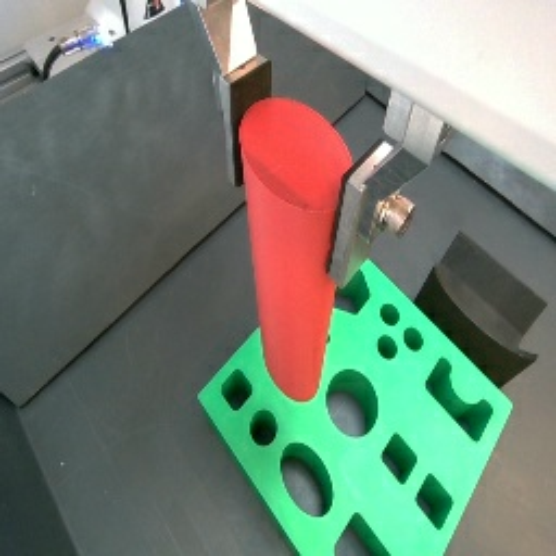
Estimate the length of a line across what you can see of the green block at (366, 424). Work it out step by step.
Physical size ≈ 22.8 cm
Edge pixels: (275, 515), (449, 342)
Apparent size = √((449 − 275)² + (515 − 342)²) = 245 px
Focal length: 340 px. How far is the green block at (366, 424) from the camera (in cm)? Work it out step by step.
Depth = focal length × physical size ÷ apparent size = 340 × 22.8 ÷ 245 = 31.6 cm
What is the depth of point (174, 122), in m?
0.43
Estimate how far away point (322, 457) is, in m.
0.32
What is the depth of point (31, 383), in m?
0.37
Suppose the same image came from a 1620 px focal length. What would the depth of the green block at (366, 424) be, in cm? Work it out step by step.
Depth = focal length × physical size ÷ apparent size = 1620 × 22.8 ÷ 245 = 150.8 cm
